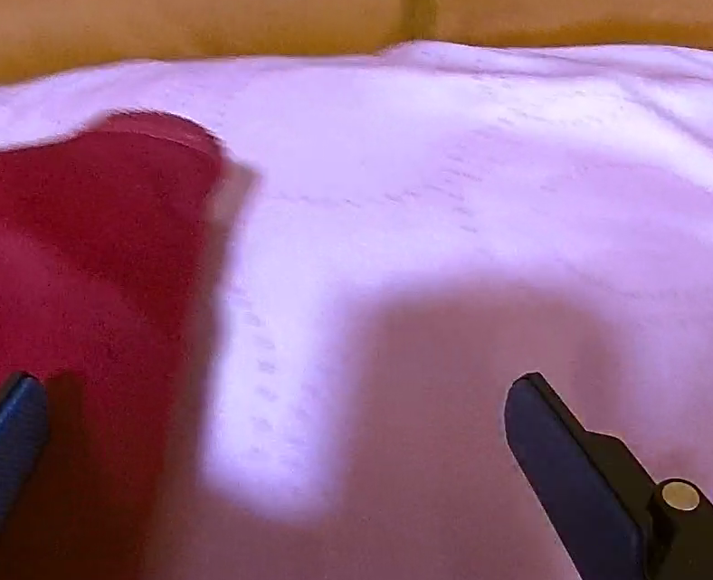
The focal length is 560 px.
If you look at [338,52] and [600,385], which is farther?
[338,52]

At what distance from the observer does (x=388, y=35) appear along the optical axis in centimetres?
38.5

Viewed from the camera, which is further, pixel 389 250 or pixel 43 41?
pixel 43 41

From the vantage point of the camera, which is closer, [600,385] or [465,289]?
[600,385]

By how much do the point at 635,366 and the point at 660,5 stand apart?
1.169ft

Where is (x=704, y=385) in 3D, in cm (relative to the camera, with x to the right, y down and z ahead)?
(11.7, 3.4, 16.0)

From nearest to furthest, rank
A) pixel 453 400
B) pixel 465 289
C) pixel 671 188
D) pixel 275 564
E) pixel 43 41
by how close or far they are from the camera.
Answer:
pixel 275 564
pixel 453 400
pixel 465 289
pixel 671 188
pixel 43 41

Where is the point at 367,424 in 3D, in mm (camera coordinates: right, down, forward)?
(4, 38, 157)

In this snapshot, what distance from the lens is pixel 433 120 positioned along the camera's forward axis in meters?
0.274

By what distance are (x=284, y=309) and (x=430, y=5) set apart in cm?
29.1

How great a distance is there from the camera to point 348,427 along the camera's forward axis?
15.6 cm

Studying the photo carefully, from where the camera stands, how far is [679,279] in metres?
0.192

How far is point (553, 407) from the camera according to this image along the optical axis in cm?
10.7

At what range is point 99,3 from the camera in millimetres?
353

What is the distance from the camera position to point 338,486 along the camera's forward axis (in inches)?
5.63

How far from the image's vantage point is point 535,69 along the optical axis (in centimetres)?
31.0

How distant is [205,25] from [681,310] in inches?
14.30

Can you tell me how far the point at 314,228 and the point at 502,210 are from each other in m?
0.077

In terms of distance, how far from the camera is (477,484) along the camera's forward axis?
143 millimetres

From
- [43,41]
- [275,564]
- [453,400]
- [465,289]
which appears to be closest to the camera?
[275,564]

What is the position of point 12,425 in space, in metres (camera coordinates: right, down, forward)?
(-0.066, 0.029, 0.093)

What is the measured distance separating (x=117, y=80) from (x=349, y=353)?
26.8cm

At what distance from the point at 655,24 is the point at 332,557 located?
452mm
